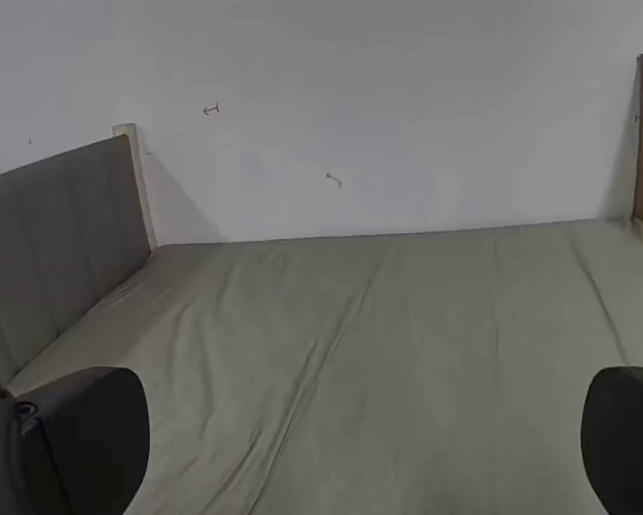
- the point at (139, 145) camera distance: 118.0 cm
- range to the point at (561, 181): 105.6 cm
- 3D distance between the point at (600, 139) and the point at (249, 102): 100.3 cm
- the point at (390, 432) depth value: 53.6 cm
